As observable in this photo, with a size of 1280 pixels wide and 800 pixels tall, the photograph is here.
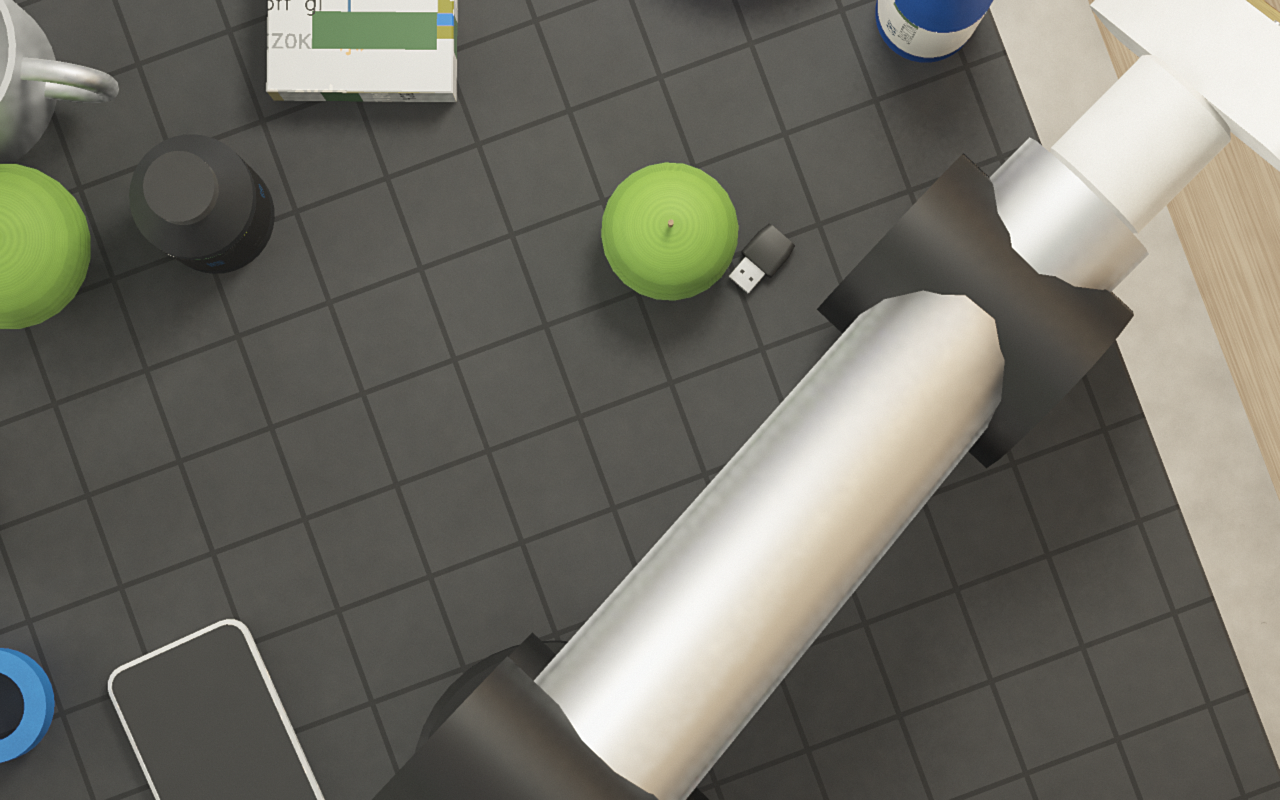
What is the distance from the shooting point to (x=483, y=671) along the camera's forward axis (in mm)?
1284

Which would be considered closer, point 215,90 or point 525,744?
point 525,744

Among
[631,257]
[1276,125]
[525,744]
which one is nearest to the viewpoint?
[525,744]

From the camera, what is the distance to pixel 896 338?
3.942 ft

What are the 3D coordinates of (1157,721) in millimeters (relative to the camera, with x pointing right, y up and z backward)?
(235, -146, -1318)

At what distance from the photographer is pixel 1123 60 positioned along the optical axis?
87.58 inches

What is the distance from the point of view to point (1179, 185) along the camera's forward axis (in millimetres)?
1245

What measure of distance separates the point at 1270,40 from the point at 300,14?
427 millimetres

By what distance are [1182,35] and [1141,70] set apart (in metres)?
0.026

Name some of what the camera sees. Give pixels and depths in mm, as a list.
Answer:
- bottle [201,204]: 1219 mm
- plug [762,257]: 1320 mm

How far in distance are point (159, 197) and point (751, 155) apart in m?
0.278

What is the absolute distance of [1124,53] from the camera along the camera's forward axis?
7.259 ft

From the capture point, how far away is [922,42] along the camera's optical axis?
1.283 metres

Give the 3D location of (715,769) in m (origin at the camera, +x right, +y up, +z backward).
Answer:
(0.034, -0.168, -1.317)

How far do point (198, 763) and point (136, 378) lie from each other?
17.7 cm

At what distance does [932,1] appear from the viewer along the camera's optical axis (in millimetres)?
1226

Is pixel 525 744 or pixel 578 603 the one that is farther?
pixel 578 603

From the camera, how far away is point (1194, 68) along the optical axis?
123.8 centimetres
